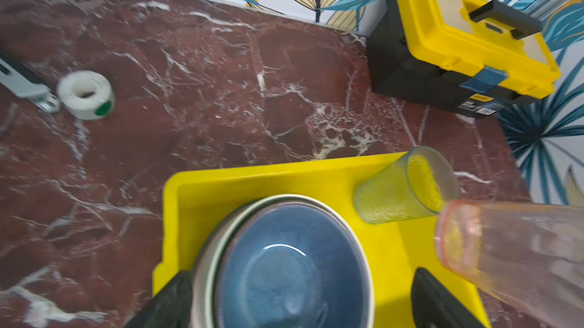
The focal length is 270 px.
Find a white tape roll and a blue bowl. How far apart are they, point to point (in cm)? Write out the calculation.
White tape roll: pixel (84, 89), depth ~ 34.6 cm
Blue bowl: pixel (292, 282), depth ~ 28.2 cm
Difference across the image ~ 33.8 cm
Depth difference = 34.6 - 28.2 = 6.4 cm
Distance = sqrt(difference across the image**2 + depth difference**2) = sqrt(33.8**2 + 6.4**2) = 34.4 cm
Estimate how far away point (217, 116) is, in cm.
42.1
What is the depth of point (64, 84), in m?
0.333
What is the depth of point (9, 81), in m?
0.325
